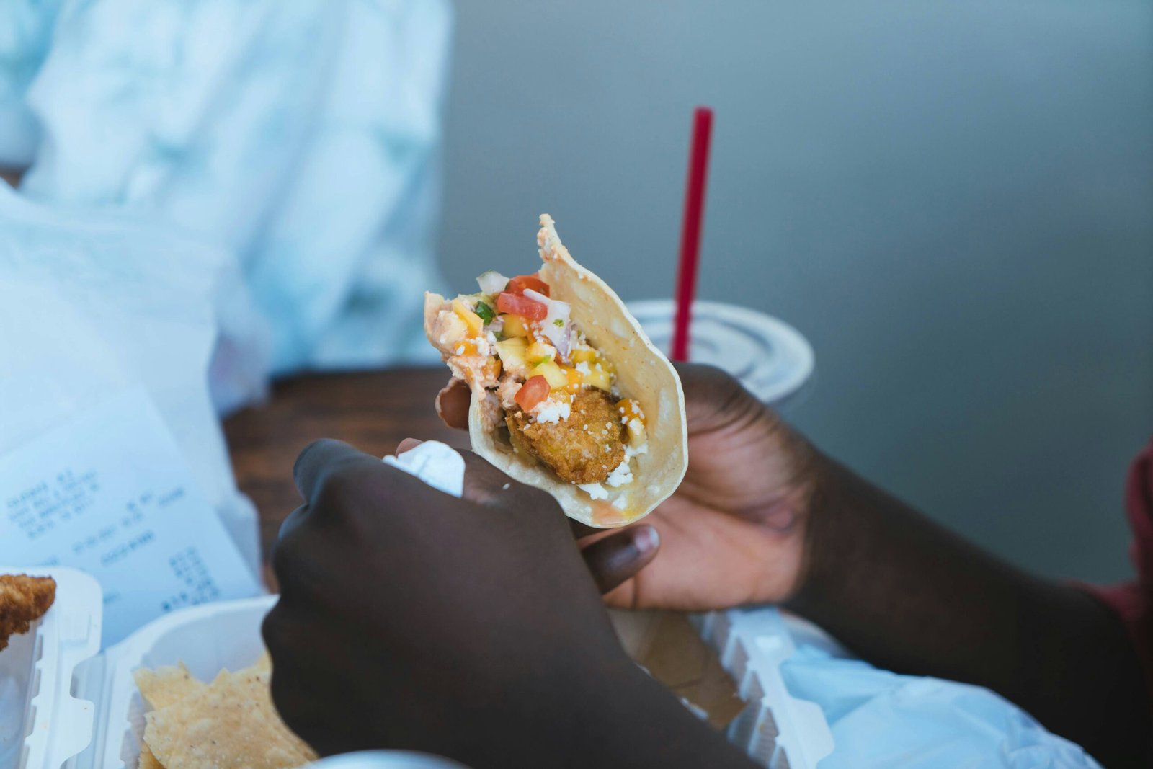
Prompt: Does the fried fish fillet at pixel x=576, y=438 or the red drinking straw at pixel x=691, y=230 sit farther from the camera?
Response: The red drinking straw is farther.

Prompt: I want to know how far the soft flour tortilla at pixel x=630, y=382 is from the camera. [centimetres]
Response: The depth is 42.2 cm.

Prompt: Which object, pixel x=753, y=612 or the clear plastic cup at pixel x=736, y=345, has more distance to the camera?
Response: The clear plastic cup at pixel x=736, y=345 is farther.

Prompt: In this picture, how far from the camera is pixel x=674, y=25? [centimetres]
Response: Looks like 87.6 cm.

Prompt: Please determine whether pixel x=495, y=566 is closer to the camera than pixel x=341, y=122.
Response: yes

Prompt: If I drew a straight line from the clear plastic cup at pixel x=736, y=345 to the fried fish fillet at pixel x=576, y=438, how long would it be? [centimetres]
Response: The distance is about 27.2 cm.

